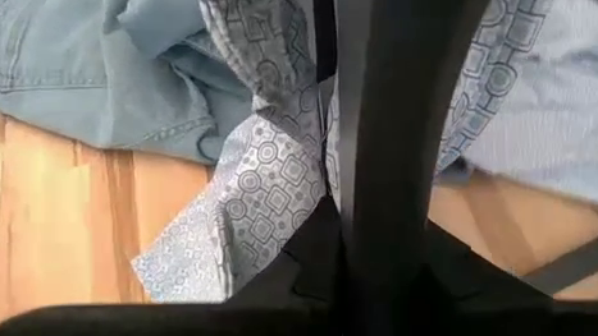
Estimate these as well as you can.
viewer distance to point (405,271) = 7 centimetres
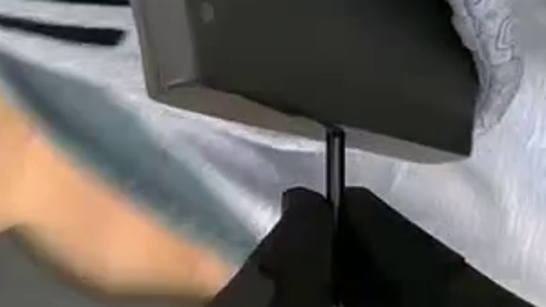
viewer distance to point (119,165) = 28 centimetres
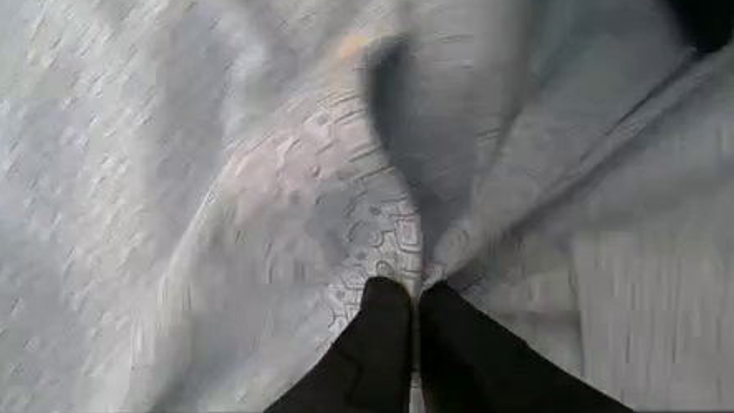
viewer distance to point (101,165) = 13 centimetres
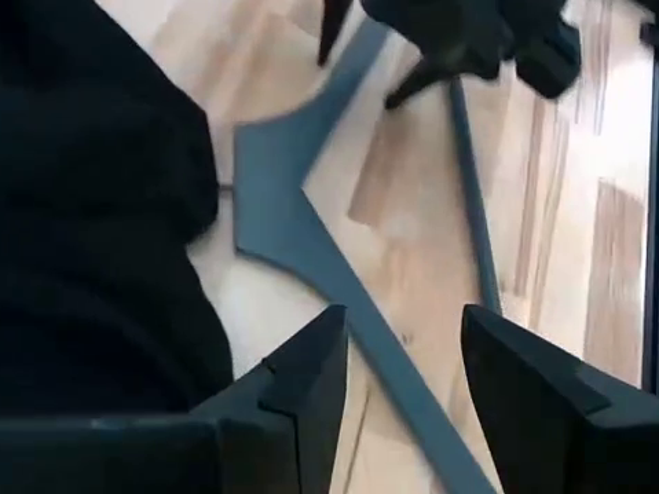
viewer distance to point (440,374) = 24 centimetres
